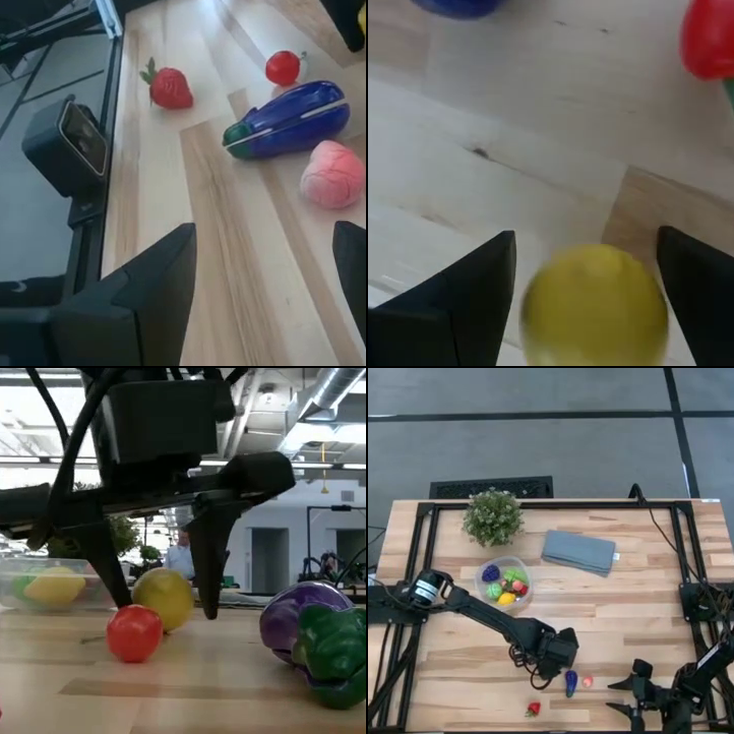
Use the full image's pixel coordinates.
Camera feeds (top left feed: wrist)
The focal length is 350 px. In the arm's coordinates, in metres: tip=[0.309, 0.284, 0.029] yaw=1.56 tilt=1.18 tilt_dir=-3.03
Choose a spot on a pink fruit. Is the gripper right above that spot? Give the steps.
Pink fruit: pixel (334, 175)
Going straight down, the gripper lands at: (292, 304)
Error right in the image ≈ 0.028 m
Error up in the image ≈ 0.046 m
Image right, in the arm's axes = (cos(yaw), sin(yaw)) = (cos(1.56), sin(1.56)) = (0.011, 1.000)
Image up, in the arm's axes = (-sin(yaw), cos(yaw)) = (-1.000, 0.011)
Move = error right × image right + error up × image up = 0.028 × (0.011, 1.000) + 0.046 × (-1.000, 0.011) = (-0.046, 0.029) m
Goal = tip + move = (0.309, 0.284) + (-0.046, 0.029) = (0.263, 0.313) m
Distance to move = √((-0.046)² + 0.029²) = 0.054 m
Lined up (within 0.02 m)? 0.054 ≥ 0.02, so no
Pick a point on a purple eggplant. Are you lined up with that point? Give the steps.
Purple eggplant: pixel (288, 119)
Going straight down, the gripper lands at: (292, 304)
Error right in the image ≈ 0.012 m
Error up in the image ≈ 0.092 m
Image right, in the arm's axes = (cos(yaw), sin(yaw)) = (cos(1.56), sin(1.56)) = (0.011, 1.000)
Image up, in the arm's axes = (-sin(yaw), cos(yaw)) = (-1.000, 0.011)
Move = error right × image right + error up × image up = 0.012 × (0.011, 1.000) + 0.092 × (-1.000, 0.011) = (-0.092, 0.013) m
Goal = tip + move = (0.309, 0.284) + (-0.092, 0.013) = (0.217, 0.297) m
Distance to move = √((-0.092)² + 0.013²) = 0.093 m
Lined up (within 0.02 m)? 0.093 ≥ 0.02, so no
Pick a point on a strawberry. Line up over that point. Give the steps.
Strawberry: pixel (170, 87)
Going straight down, the gripper lands at: (292, 304)
Error right in the image ≈ -0.072 m
Error up in the image ≈ 0.177 m
Image right, in the arm's axes = (cos(yaw), sin(yaw)) = (cos(1.56), sin(1.56)) = (0.011, 1.000)
Image up, in the arm's axes = (-sin(yaw), cos(yaw)) = (-1.000, 0.011)
Move = error right × image right + error up × image up = -0.072 × (0.011, 1.000) + 0.177 × (-1.000, 0.011) = (-0.178, -0.070) m
Goal = tip + move = (0.309, 0.284) + (-0.178, -0.070) = (0.131, 0.214) m
Distance to move = √((-0.178)² + (-0.070)²) = 0.191 m
Lined up before the move (within 0.02 m)? 0.191 ≥ 0.02, so no
